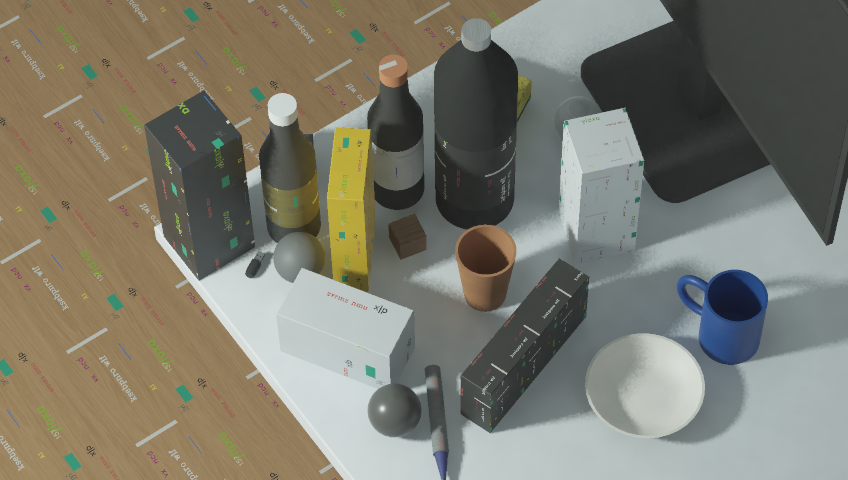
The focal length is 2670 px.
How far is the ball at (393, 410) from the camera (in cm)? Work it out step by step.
Physical size ≈ 5.5 cm
Opposite edges: (390, 436), (398, 384)
Size in pixels = √((398 - 390)² + (436 - 384)²) = 53 px
Distance from the camera = focal length · physical size / size in pixels = 2670 · 5.5 / 53 = 277.1 cm
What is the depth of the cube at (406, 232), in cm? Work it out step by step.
Physical size ≈ 3.9 cm
Opposite edges: (401, 219), (414, 253)
Size in pixels = √((414 - 401)² + (253 - 219)²) = 36 px
Distance from the camera = focal length · physical size / size in pixels = 2670 · 3.9 / 36 = 289.2 cm
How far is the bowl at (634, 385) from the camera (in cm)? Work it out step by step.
Physical size ≈ 12.5 cm
Opposite edges: (585, 385), (704, 385)
Size in pixels = 704 - 585 = 119 px
Distance from the camera = focal length · physical size / size in pixels = 2670 · 12.5 / 119 = 280.5 cm
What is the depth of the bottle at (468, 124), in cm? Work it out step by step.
Physical size ≈ 8.6 cm
Opposite edges: (434, 124), (516, 124)
Size in pixels = 516 - 434 = 82 px
Distance from the camera = focal length · physical size / size in pixels = 2670 · 8.6 / 82 = 280.0 cm
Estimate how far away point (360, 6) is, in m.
4.009
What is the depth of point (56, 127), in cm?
389.8
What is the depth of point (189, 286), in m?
3.752
